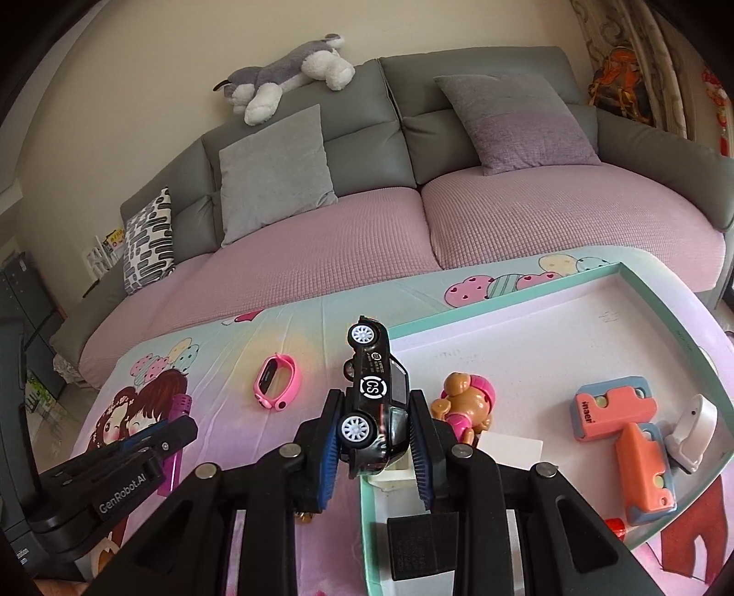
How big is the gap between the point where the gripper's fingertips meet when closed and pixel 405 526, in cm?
8.2

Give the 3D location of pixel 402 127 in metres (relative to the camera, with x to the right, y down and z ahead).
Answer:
(0.101, -0.662, 0.780)

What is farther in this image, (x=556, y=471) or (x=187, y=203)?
(x=187, y=203)

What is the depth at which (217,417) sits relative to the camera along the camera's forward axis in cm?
27.3

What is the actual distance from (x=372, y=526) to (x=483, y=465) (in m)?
0.120

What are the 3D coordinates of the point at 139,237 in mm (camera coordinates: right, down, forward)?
(-986, -367, 850)

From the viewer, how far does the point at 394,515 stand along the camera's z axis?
0.522 feet

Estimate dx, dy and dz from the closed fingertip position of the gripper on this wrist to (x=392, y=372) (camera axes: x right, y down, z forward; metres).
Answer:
(0.007, -0.016, -0.016)

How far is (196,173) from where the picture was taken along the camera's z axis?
3.027ft

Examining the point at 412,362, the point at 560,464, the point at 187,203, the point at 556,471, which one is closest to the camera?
the point at 556,471

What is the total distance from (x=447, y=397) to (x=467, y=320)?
0.305ft

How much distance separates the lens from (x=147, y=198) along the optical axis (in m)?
0.960

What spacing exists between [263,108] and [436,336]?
98.9 centimetres

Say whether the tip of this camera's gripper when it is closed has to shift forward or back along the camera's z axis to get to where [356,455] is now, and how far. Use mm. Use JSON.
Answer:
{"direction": "back", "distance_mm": 37}

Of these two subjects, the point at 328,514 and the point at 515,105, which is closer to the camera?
the point at 328,514

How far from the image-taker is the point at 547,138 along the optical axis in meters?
0.537

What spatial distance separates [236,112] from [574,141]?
126.6 centimetres

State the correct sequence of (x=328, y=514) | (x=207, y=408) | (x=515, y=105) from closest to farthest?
(x=328, y=514) < (x=207, y=408) < (x=515, y=105)

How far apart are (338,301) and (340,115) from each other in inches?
30.97

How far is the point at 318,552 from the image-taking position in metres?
0.151

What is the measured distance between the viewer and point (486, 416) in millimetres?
171

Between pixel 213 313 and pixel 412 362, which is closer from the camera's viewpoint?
pixel 412 362

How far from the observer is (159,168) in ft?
3.339

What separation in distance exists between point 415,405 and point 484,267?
0.281m

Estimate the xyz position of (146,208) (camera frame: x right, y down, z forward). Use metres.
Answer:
(-0.998, -0.508, 0.870)

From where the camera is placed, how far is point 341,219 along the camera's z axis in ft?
2.037

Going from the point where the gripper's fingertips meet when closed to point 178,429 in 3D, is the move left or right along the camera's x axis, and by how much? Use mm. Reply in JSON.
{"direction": "left", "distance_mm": 126}
